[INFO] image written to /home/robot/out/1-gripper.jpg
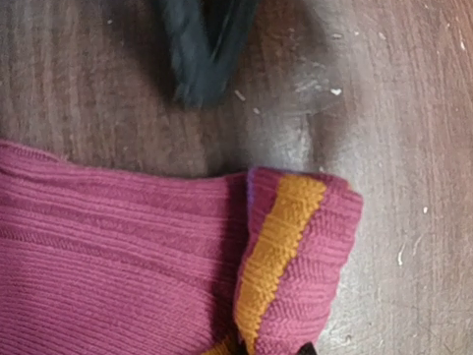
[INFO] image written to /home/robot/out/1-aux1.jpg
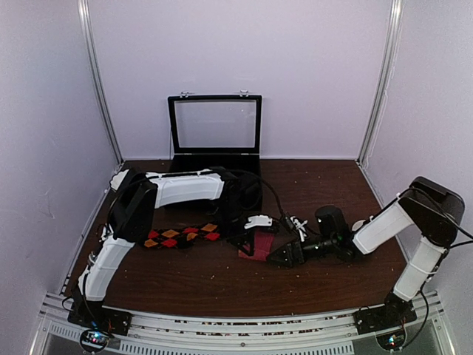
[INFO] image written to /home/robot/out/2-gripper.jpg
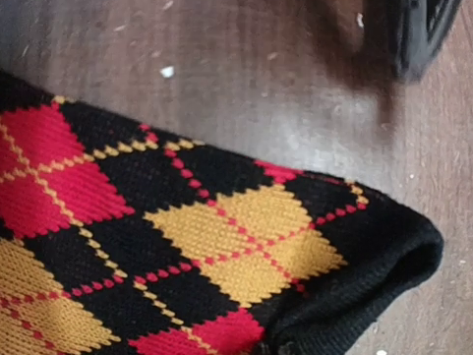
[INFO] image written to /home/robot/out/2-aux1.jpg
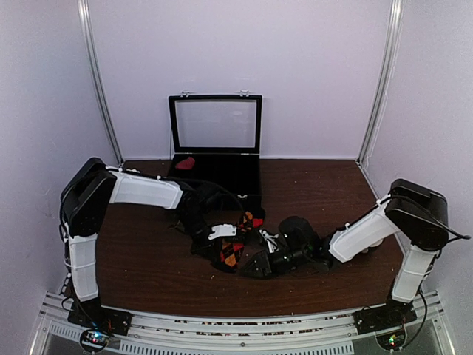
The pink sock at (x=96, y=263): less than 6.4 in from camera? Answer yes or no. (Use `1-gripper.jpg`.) Yes.
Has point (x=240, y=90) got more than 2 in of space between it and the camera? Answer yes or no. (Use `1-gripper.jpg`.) Yes.
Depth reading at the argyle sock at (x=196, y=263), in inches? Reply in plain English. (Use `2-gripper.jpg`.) Judging by eye, the argyle sock at (x=196, y=263) is 3.5 in from the camera.
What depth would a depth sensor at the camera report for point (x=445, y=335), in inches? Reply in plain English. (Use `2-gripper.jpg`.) In camera coordinates, point (x=445, y=335) has a depth of 4.4 in.
